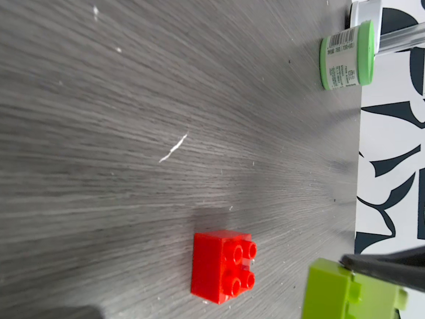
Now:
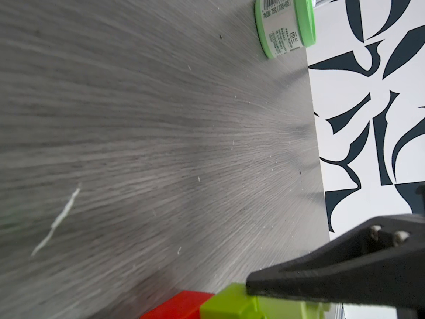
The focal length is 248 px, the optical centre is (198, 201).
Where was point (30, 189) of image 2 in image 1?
[166, 123]
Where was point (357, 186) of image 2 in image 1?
[391, 233]
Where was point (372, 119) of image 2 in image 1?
[418, 171]
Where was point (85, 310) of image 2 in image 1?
[174, 212]
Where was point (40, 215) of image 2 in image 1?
[167, 141]
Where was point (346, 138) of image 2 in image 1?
[388, 184]
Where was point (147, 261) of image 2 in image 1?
[210, 203]
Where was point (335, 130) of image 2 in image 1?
[378, 174]
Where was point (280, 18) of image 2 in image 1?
[342, 57]
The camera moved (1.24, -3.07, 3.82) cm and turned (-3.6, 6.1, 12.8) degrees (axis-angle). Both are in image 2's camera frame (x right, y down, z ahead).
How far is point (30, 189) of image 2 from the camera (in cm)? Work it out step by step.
Match in image 1: (166, 123)
Lens distortion: small, but non-square pixels can throw off triangulation
Depth ~ 6.7 cm
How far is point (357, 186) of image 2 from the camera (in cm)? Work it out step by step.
Match in image 1: (391, 233)
Lens distortion: small
With the camera's turn undone = (391, 233) rotated by (3.6, -6.1, -12.8) degrees = (352, 178)
Parallax in y = 178 - 186 = -8 px, too small to triangulate
Depth ~ 62.8 cm
